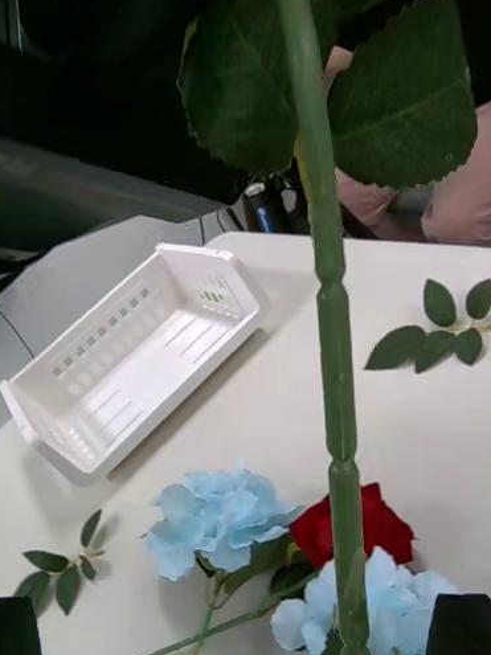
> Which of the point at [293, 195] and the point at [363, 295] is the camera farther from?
The point at [293, 195].
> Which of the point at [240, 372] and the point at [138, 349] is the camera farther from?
The point at [138, 349].
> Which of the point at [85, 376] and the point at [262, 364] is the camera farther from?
The point at [85, 376].
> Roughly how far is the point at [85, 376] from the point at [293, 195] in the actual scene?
586 mm.
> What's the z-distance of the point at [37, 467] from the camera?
796 mm.
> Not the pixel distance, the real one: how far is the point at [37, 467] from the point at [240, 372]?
368 mm.
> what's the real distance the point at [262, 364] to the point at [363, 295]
161 mm.
